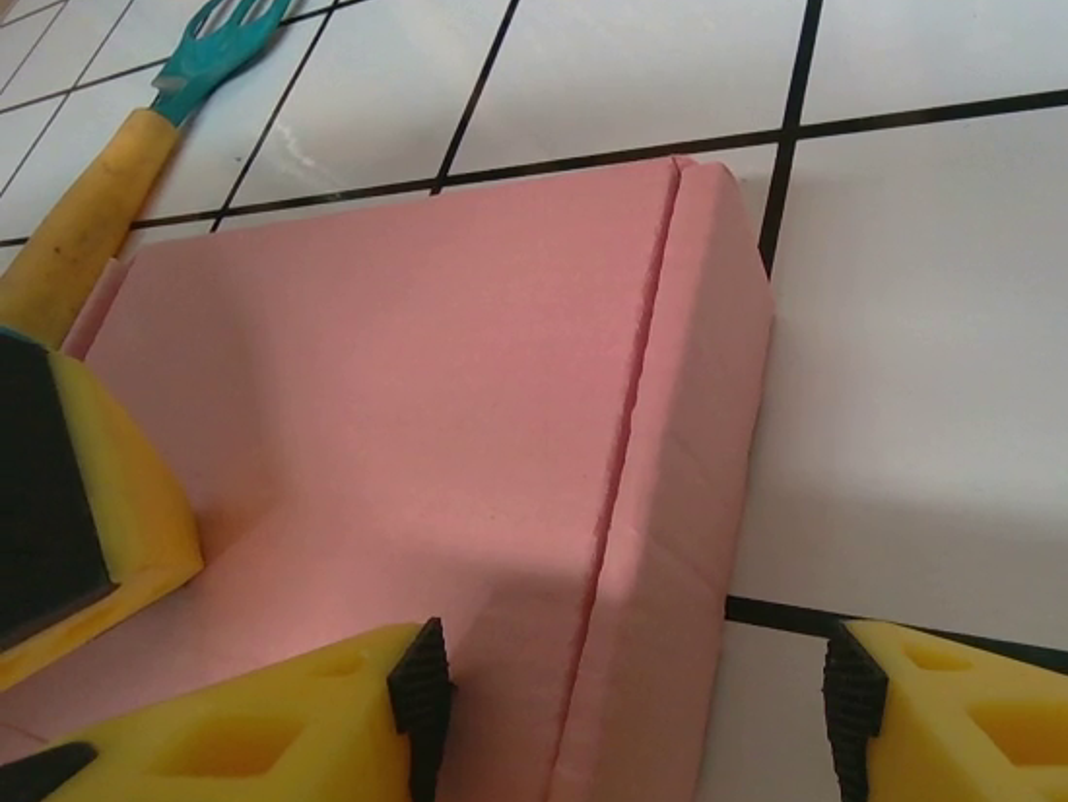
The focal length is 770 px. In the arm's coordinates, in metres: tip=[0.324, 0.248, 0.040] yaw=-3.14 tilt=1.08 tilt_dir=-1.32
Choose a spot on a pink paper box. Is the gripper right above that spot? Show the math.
Pink paper box: pixel (468, 408)
Spot straight below the gripper: (637, 666)
Error right in the picture: about -0.021 m
Error up in the picture: about 0.035 m
Picture right, in the arm's axes = (cos(yaw), sin(yaw)) = (cos(-3.14), sin(-3.14)) = (-1.000, -0.002)
Picture up, in the arm's axes = (-sin(yaw), cos(yaw)) = (0.002, -1.000)
Move = error right * picture right + error up * picture up = -0.021 * (-1.000, -0.002) + 0.035 * (0.002, -1.000) = (0.021, -0.035) m
Goal = tip + move = (0.324, 0.248) + (0.021, -0.035) = (0.345, 0.213) m
Distance to move = sqrt(0.021^2 + (-0.035)^2) = 0.041 m
Lined up (within 0.02 m)? 0.041 >= 0.02, so no
